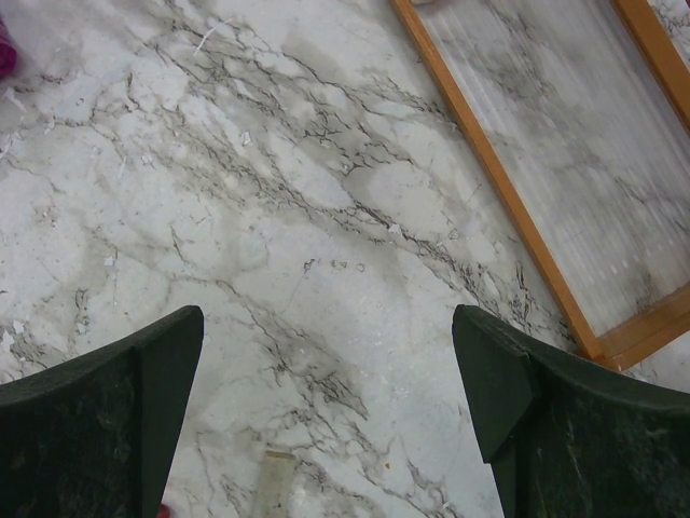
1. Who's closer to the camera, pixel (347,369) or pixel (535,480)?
Pixel (535,480), it seems.
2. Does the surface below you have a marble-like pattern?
Yes, it is white with grey marble-like veins.
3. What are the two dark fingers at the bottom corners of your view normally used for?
They are used for gripping and holding objects.
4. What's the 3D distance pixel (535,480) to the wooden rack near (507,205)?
It's about 22.7 cm.
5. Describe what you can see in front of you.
I see a white surface with grey marble-like veins and small pale scraps scattered over it. A wooden frame with thin clear strands or a see-through panel across it lies at the upper right, and a small beige stick-like piece is near the bottom. My two dark gripper fingers reach in from the lower corners, and bits of something pinkish-purple and red show at the left and bottom edges.
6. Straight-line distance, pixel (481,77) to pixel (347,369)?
About 24.1 cm apart.
